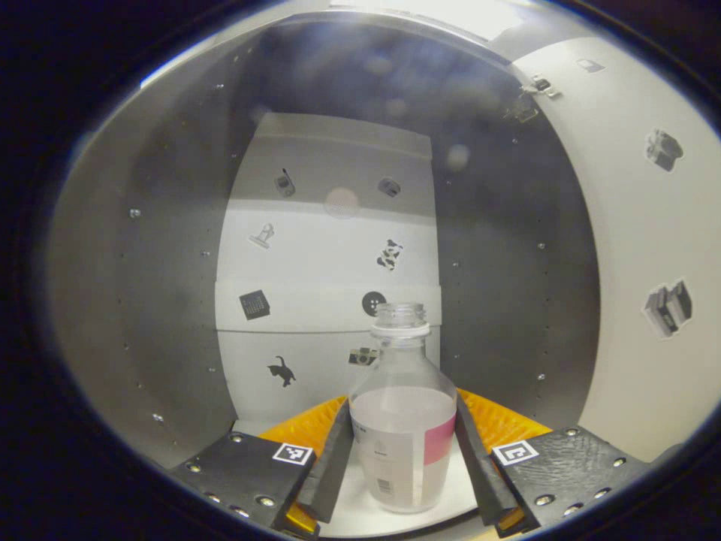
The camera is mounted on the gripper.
> What's the depth of the spot at pixel (x=529, y=164) in this frame?
roughly 9.8 centimeters
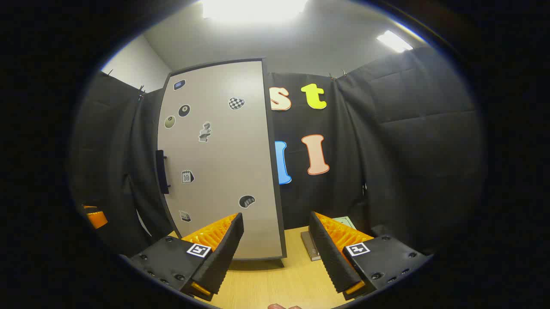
> What's the depth of the spot at pixel (x=323, y=243) in this frame?
roughly 8.9 centimeters
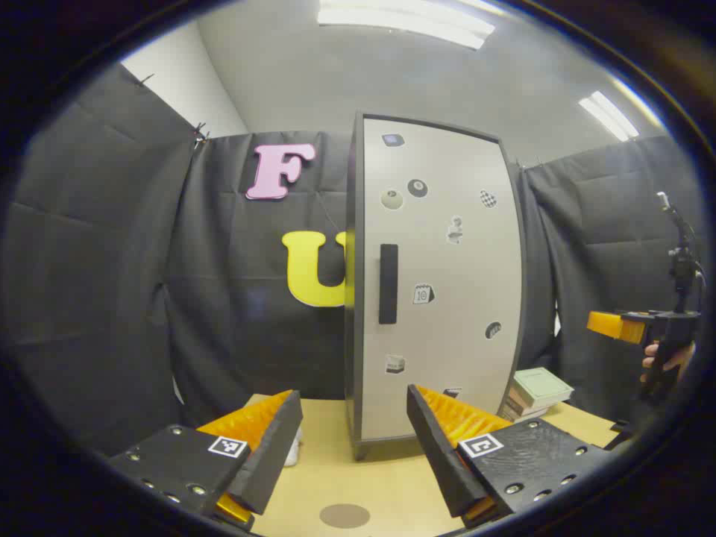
> What's the depth of the spot at pixel (x=339, y=421) in this frame?
roughly 60.3 centimeters
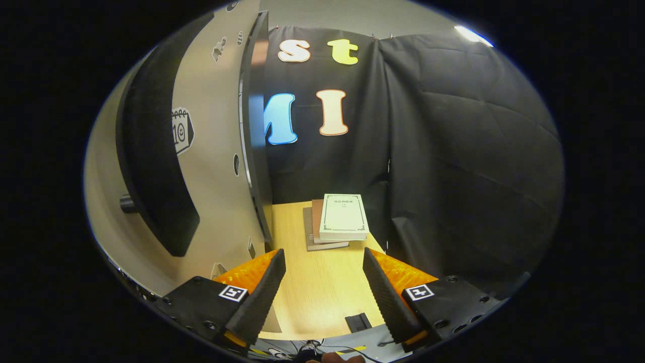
> What's the depth of the spot at pixel (x=368, y=153) in this frame?
roughly 88.1 centimeters
